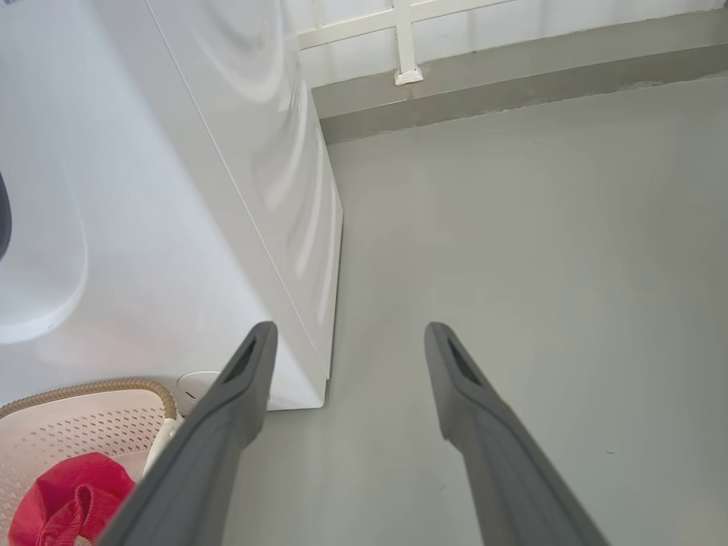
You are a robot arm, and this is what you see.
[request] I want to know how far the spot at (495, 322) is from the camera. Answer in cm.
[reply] From the lens, the spot at (495, 322) is about 50.7 centimetres away.
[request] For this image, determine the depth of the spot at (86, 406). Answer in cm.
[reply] Relative to the camera, the spot at (86, 406) sits at a depth of 40.2 centimetres.
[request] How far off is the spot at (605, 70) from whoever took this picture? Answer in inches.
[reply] The estimated depth of the spot at (605, 70) from the camera is 33.7 inches.
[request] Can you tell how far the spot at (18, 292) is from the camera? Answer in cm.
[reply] From the viewpoint of this photo, the spot at (18, 292) is 32.2 centimetres away.
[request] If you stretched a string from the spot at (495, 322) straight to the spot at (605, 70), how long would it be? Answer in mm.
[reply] The estimated distance from the spot at (605, 70) to the spot at (495, 322) is 728 millimetres.
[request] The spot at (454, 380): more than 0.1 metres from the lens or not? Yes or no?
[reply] No
